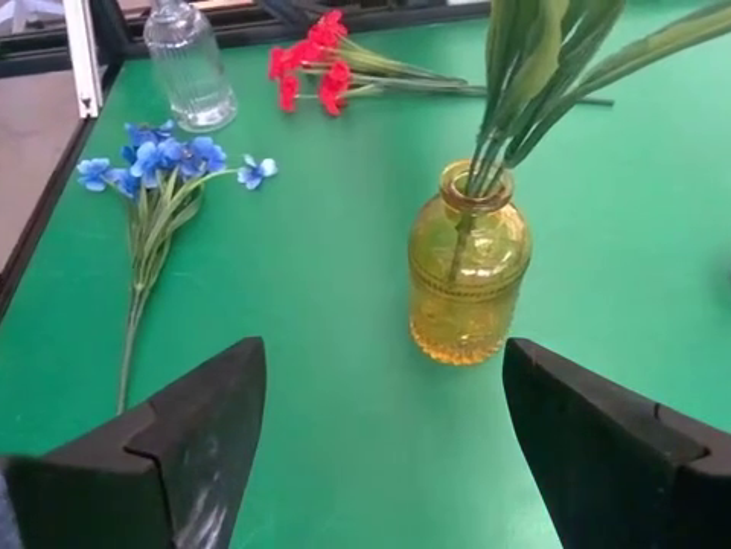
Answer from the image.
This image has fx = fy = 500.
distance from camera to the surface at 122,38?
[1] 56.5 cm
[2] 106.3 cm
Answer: [1]
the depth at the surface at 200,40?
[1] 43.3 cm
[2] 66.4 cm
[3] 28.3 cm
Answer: [1]
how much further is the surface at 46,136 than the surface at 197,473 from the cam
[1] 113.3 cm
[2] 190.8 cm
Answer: [2]
